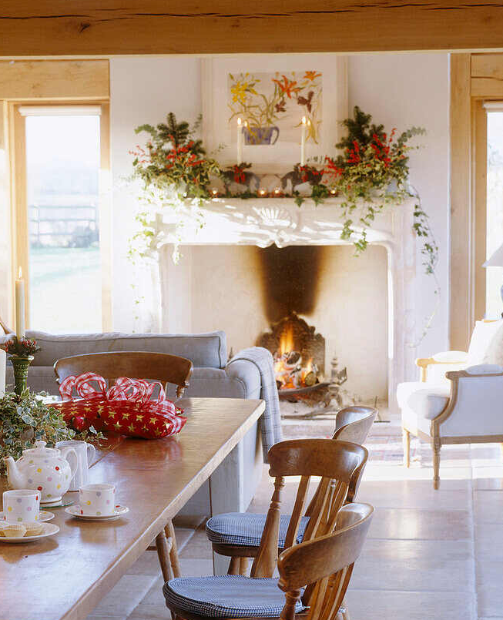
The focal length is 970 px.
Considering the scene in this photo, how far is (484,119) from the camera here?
737 centimetres

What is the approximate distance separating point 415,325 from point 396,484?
6.70ft

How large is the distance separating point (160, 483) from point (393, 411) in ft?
16.6

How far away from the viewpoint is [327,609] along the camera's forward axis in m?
1.71

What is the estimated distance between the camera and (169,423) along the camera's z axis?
9.09 feet

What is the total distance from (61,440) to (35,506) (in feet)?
1.93

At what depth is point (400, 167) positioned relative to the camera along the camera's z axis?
6816 mm

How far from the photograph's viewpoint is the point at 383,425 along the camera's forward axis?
22.6ft

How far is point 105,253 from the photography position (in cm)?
766

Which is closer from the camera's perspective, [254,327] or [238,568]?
[238,568]

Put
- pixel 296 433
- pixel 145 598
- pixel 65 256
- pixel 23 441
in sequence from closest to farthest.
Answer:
pixel 23 441 < pixel 145 598 < pixel 296 433 < pixel 65 256

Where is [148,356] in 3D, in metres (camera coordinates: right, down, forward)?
(-0.39, 0.18, 3.61)

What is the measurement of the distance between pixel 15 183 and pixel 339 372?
2975 mm

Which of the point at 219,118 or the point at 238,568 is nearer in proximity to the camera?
the point at 238,568

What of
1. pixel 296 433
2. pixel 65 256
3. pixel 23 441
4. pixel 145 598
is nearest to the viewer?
pixel 23 441

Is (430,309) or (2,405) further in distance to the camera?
(430,309)

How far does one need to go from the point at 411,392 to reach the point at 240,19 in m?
2.21

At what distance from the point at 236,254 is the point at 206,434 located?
4.87 meters

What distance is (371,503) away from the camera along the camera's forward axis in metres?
4.76

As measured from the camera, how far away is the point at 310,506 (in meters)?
2.71

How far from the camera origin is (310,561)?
1.56 metres

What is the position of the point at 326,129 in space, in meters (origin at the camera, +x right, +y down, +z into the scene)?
(0.55, -1.31, 7.04)

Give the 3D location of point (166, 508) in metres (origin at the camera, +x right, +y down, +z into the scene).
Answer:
(-0.18, 0.42, 2.04)
